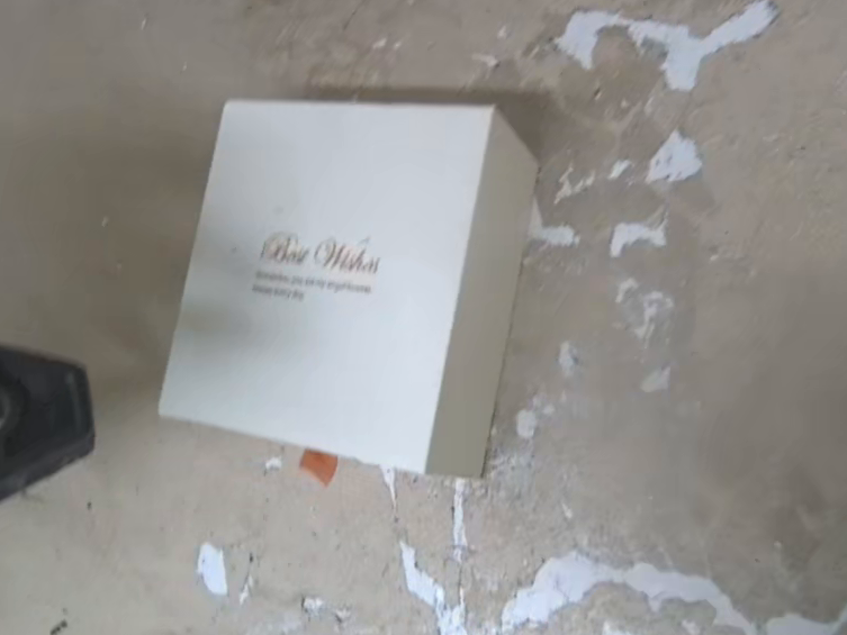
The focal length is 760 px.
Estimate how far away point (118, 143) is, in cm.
29.8
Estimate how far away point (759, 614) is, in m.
0.191
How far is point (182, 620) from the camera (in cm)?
25.7
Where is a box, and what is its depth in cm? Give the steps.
Position in the image: (356, 259)
Endpoints: (318, 449), (383, 104)
Size in the image = √((383 - 318)² + (449 - 104)²) = 351 px
Real size ≈ 9.0 cm
Distance = focal length · real size / size in the image = 760 · 9.0 / 351 = 19.5 cm
